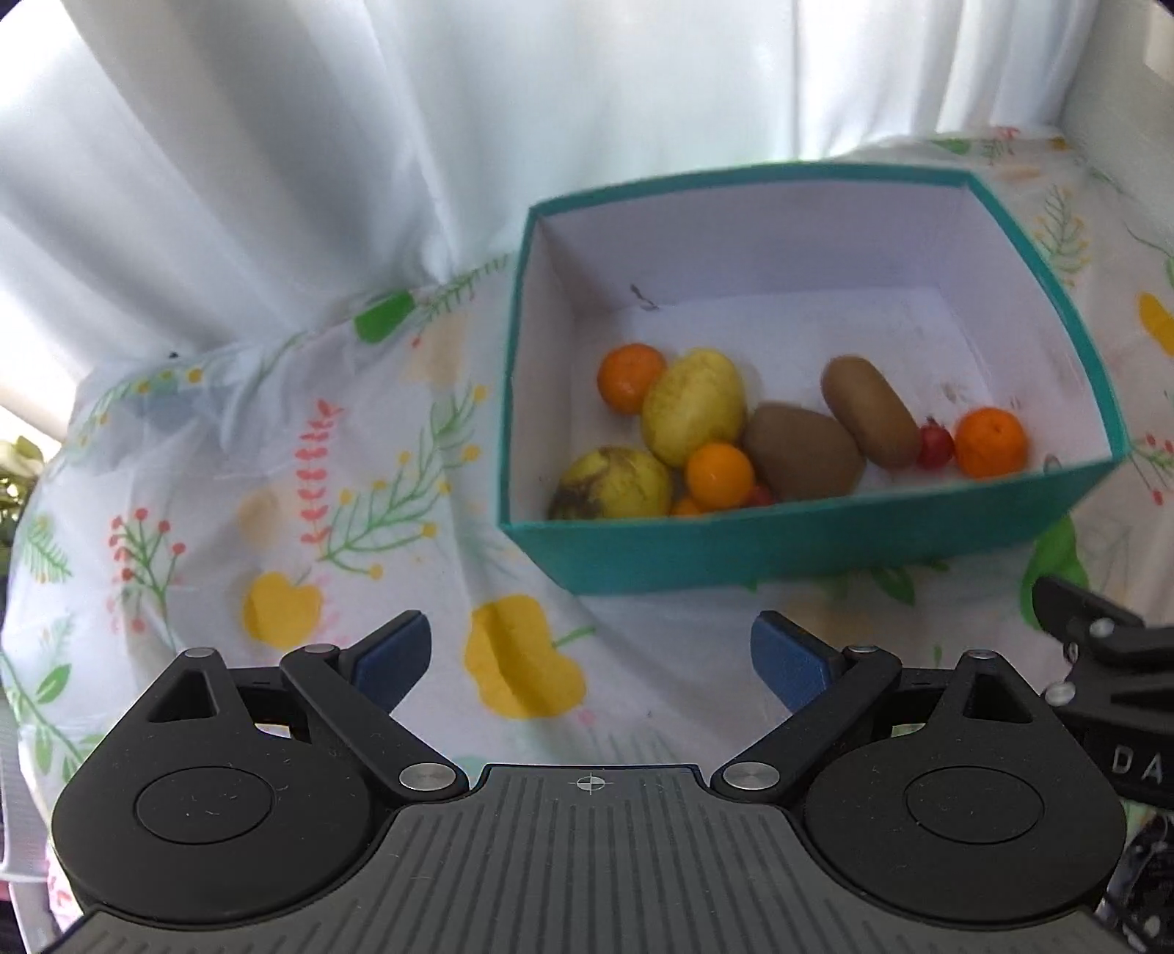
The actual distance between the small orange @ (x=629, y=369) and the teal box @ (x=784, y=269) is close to 137 millimeters.
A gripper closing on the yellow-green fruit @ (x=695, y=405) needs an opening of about 60 millimeters.
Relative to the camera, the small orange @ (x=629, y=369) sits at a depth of 318 millimeters.
